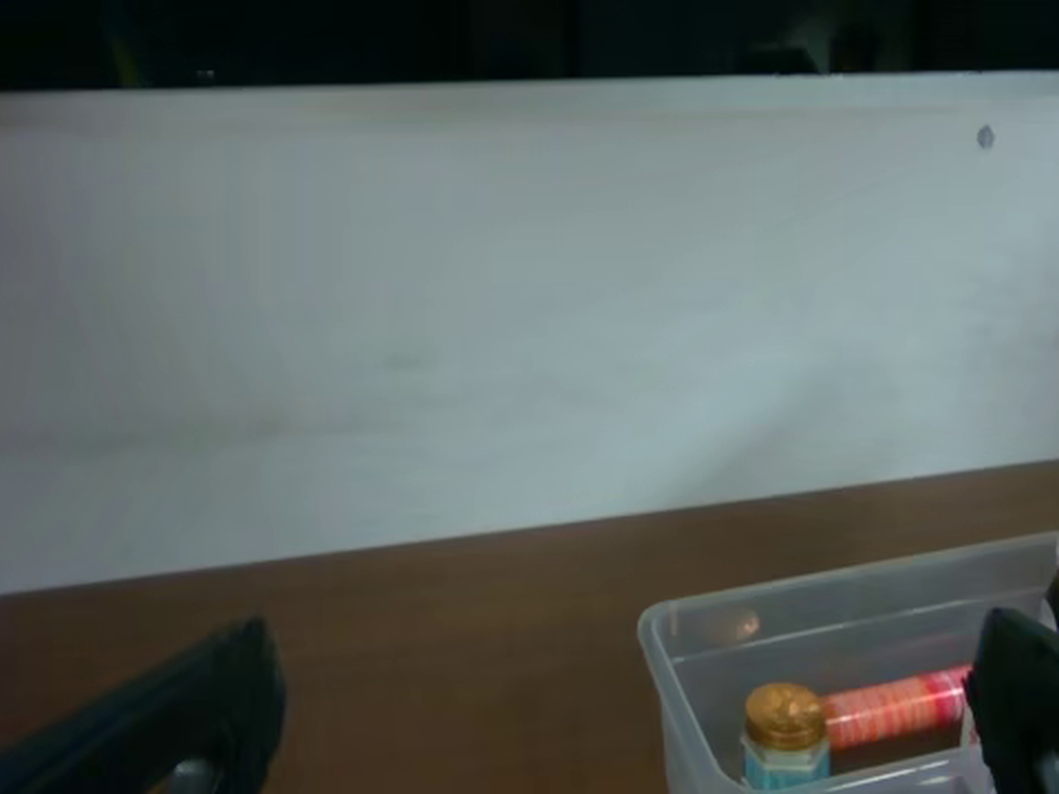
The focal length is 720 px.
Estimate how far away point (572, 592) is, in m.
0.559
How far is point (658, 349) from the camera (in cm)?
63.9
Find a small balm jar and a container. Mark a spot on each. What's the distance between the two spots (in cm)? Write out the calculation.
Small balm jar: at (786, 724), depth ≈ 35.0 cm
Container: at (854, 627), depth ≈ 39.7 cm
Offset in the image plane ≈ 5.8 cm
Depth offset = 39.7 - 35.0 = 4.7 cm
Total distance = √(offset in the image plane² + depth offset²) = √(5.8² + 4.7²) = 7.5 cm
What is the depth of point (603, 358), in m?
0.632
